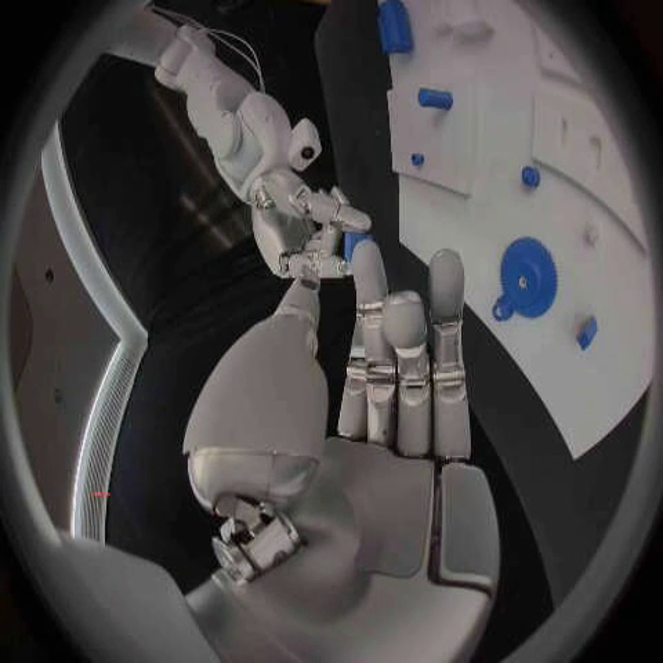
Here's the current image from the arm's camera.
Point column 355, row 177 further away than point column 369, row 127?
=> yes
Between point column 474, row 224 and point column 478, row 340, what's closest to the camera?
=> The nearer one is point column 474, row 224.
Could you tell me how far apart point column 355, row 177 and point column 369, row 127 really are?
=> Around 0.135 metres, point to point.
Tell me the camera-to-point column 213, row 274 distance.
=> I'd say 1.318 metres.
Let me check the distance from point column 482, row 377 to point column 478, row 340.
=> Around 0.046 metres.
